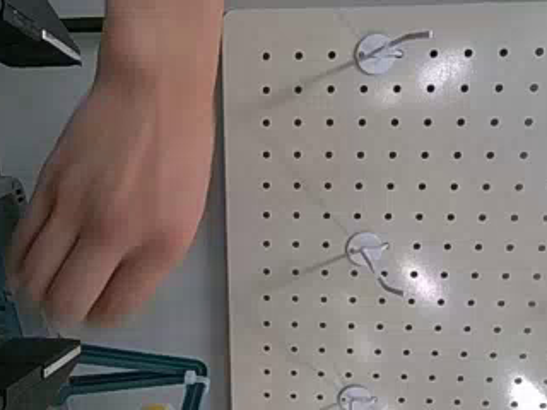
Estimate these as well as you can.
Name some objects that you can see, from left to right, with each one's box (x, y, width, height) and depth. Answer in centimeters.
white hook: [345, 232, 58, 65], 35.6 cm
white hook: [356, 31, 76, 44], 30.6 cm

